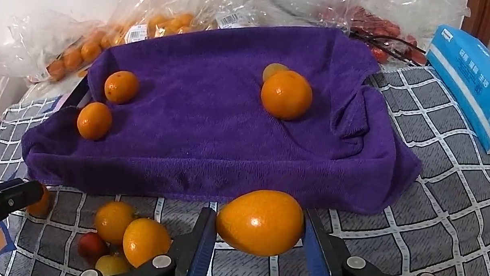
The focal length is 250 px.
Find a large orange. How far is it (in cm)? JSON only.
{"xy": [260, 221], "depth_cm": 10.3}
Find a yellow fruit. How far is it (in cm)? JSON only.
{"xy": [121, 236], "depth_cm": 14.3}
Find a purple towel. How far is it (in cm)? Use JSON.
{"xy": [213, 140], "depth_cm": 21.1}
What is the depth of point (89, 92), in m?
0.260
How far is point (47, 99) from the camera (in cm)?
29.8
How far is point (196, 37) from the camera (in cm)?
28.7
